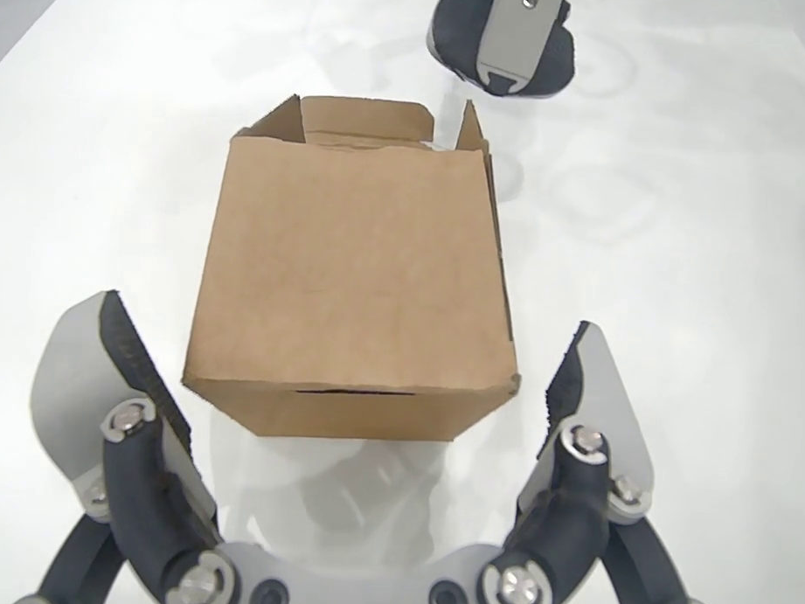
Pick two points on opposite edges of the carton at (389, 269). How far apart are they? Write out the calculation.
True size ≈ 7.8 cm
Opposite edges: (205, 263), (504, 273)
Size in pixels = √((504 - 205)² + (273 - 263)²) = 299 px
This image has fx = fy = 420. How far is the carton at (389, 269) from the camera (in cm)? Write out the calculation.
Depth = focal length × true size / size in pixels = 420 × 7.8 / 299 = 11.0 cm
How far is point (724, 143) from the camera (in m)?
0.257
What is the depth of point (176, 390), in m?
0.175
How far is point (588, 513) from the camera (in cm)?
6.9
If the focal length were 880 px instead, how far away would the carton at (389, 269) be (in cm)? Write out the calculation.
Depth = focal length × true size / size in pixels = 880 × 7.8 / 299 = 23.0 cm
